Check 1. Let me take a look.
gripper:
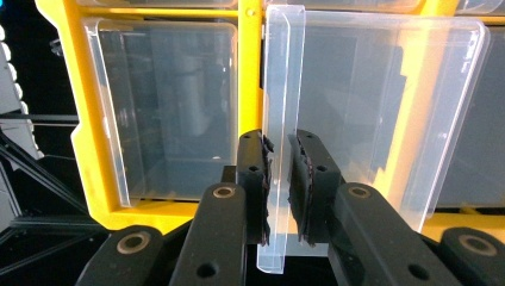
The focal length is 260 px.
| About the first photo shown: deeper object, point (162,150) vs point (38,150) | Point (38,150). |
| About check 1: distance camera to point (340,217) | 7.2 cm. |
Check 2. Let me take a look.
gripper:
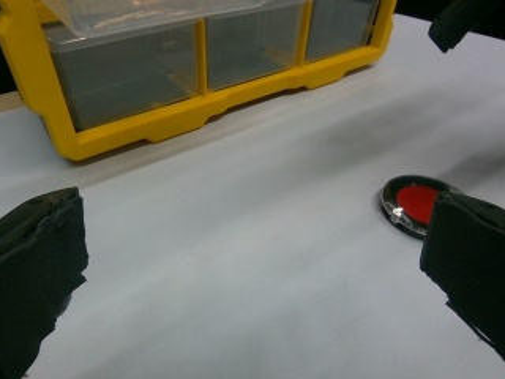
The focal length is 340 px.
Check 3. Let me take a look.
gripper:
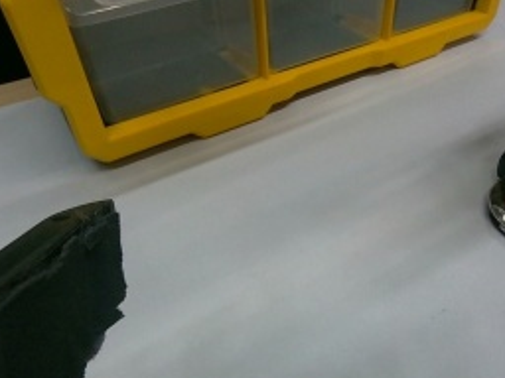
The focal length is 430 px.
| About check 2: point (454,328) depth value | 18.6 cm. |
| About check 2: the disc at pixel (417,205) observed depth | 24.5 cm. |
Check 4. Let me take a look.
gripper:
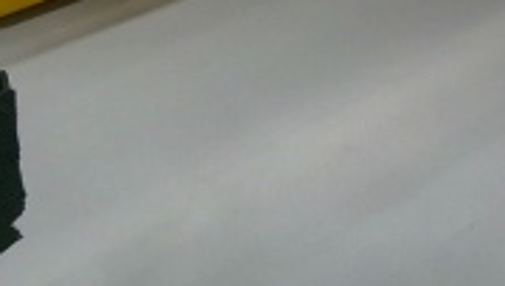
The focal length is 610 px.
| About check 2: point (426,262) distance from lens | 9.0 cm. |
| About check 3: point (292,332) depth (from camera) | 18.8 cm. |
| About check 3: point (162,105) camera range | 29.3 cm. |
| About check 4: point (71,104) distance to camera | 24.3 cm. |
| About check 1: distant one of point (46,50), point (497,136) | Point (46,50). |
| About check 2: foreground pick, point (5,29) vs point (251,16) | Point (5,29). |
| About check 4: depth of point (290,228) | 20.2 cm. |
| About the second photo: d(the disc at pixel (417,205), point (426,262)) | 16.9 cm. |
